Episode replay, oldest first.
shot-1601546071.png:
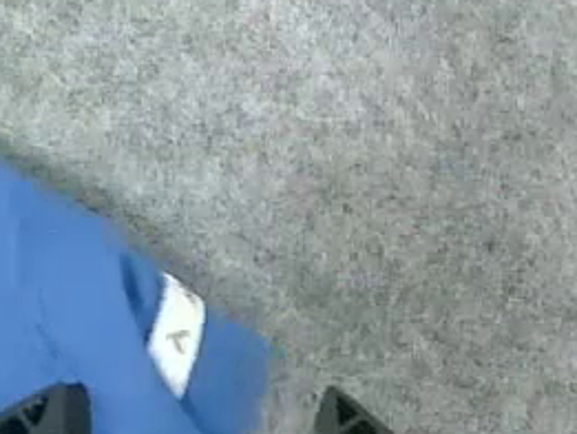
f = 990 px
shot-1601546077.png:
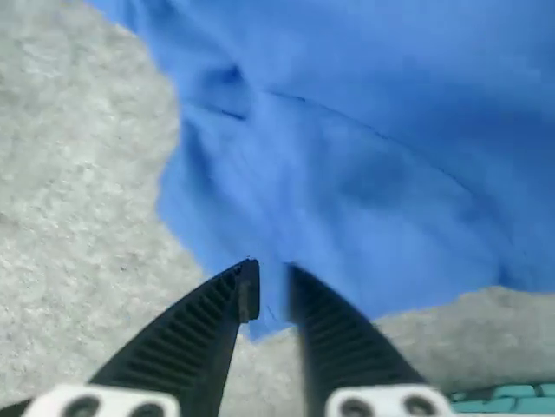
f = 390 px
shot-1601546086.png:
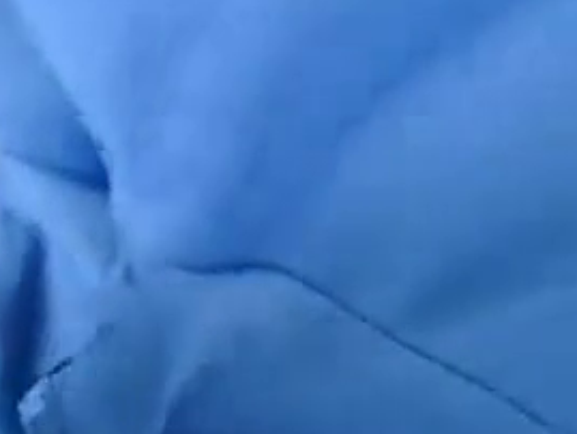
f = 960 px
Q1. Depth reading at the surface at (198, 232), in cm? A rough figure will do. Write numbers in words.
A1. eleven centimetres

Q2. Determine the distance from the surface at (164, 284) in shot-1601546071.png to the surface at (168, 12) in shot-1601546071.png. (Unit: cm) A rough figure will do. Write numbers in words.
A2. seven centimetres

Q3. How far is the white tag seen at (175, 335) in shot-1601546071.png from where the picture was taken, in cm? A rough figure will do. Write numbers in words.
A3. twenty-three centimetres

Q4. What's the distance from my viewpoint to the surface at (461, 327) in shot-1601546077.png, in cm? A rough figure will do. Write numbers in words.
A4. twenty centimetres

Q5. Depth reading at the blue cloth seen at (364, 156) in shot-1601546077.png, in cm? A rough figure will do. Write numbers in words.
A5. sixteen centimetres

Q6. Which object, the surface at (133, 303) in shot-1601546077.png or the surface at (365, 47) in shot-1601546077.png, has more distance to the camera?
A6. the surface at (133, 303) in shot-1601546077.png

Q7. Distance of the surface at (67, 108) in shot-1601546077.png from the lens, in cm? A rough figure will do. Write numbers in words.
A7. sixteen centimetres

